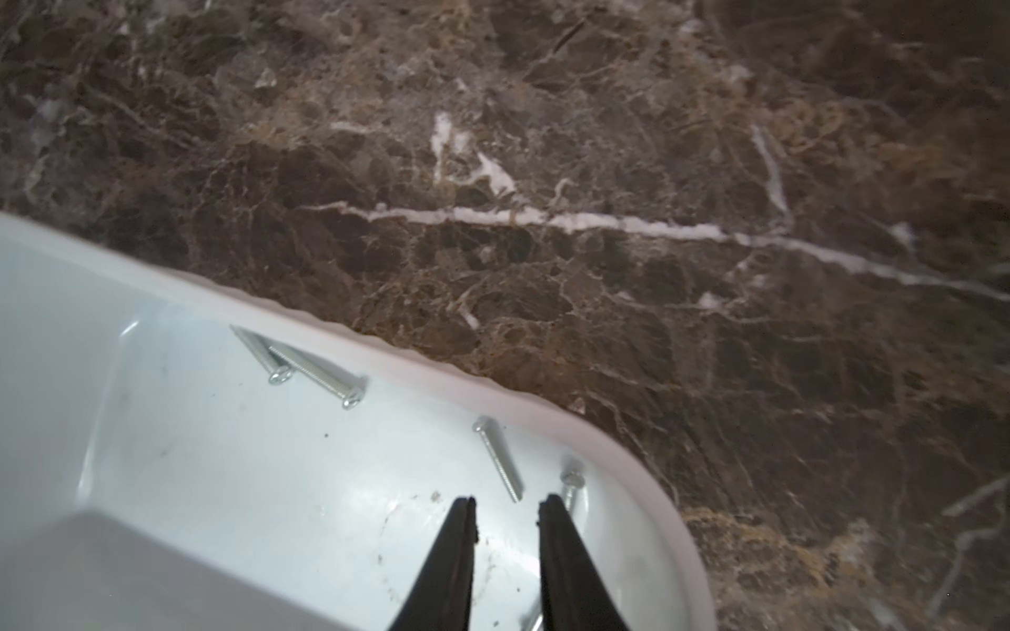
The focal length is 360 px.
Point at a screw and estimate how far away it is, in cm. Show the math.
Pixel: (349, 393)
Endpoints: (279, 342), (358, 402)
Apparent span = √((358 − 279)² + (402 − 342)²) = 99 px
True span ≈ 4.2 cm
Depth = focal length × true span ÷ apparent span = 360 × 4.2 ÷ 99 = 15.3 cm
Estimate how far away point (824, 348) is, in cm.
13.3
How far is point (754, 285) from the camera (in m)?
0.136
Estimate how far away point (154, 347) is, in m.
0.159
